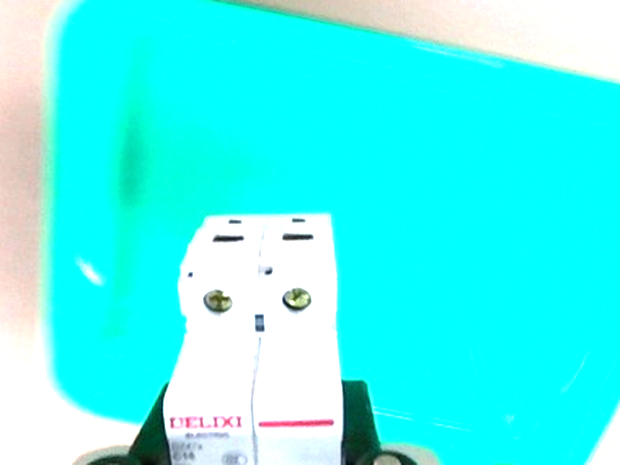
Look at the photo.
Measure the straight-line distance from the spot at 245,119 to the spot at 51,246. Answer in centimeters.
13.0 centimeters

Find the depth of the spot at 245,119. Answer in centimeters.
34.0 centimeters

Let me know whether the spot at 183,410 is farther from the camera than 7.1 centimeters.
yes

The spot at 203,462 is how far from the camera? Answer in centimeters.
13.3 centimeters

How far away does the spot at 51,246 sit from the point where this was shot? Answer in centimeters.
35.2 centimeters

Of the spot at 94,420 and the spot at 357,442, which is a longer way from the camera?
the spot at 94,420

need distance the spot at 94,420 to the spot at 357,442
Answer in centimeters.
36.9 centimeters

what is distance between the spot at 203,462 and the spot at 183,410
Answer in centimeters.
1.2 centimeters

